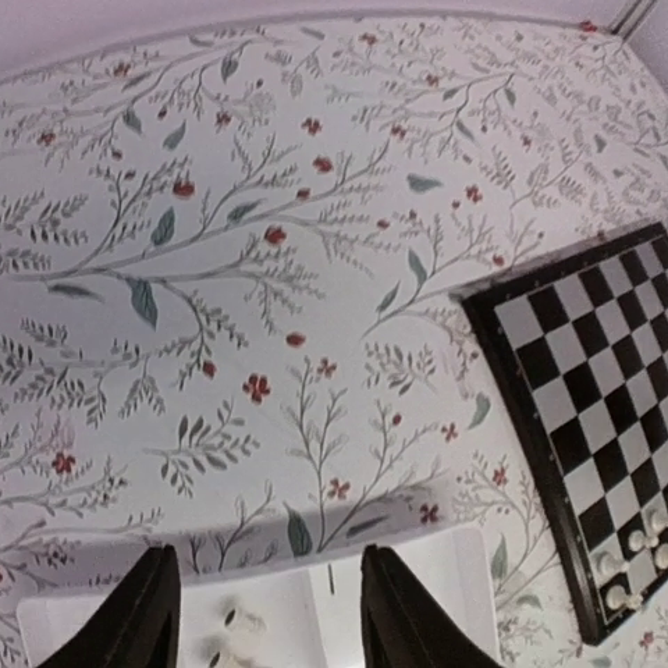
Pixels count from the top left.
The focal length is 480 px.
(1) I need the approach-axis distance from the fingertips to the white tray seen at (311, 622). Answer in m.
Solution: 0.083
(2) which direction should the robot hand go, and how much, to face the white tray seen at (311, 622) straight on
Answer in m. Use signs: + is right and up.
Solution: 0.024, -0.175
